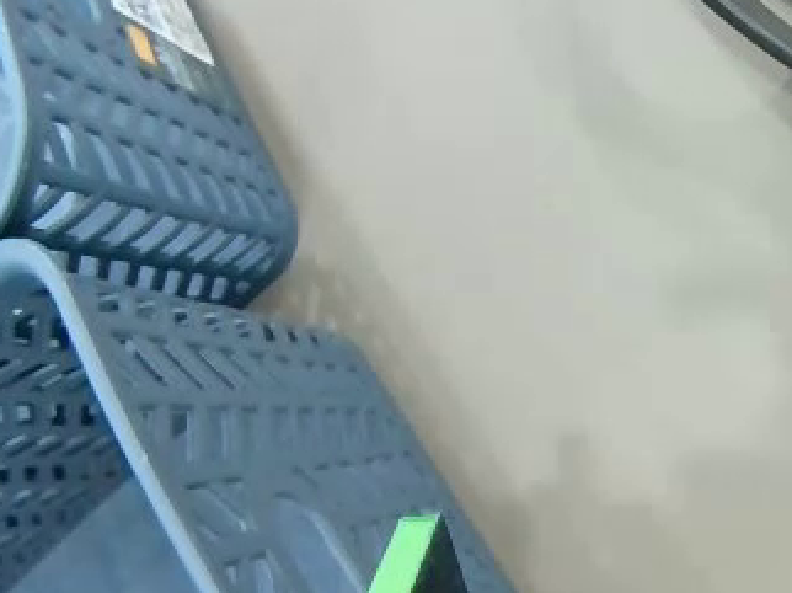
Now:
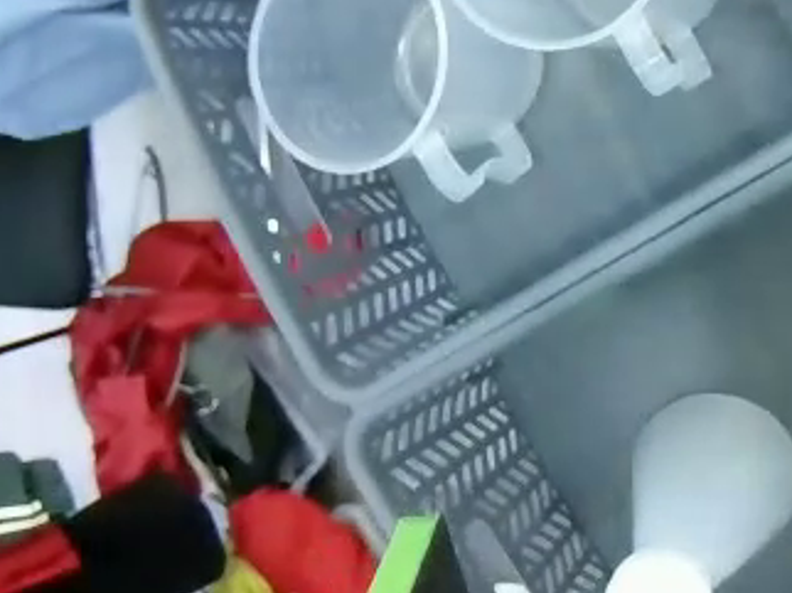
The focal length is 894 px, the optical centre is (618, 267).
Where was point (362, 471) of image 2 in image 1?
out of view
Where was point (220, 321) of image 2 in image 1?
out of view
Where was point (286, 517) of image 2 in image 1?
out of view
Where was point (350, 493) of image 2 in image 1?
out of view
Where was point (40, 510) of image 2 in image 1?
out of view
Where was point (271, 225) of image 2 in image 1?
out of view
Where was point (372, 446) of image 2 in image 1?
out of view
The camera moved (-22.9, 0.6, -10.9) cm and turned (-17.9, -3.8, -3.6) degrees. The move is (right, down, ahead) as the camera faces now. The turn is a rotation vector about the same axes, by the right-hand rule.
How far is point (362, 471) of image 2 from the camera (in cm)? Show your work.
Match in image 1: out of view, so can't triangulate
Depth by eye ≈ 35.8 cm
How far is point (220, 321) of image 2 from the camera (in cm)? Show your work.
Match in image 1: out of view, so can't triangulate
Depth by eye ≈ 147.9 cm
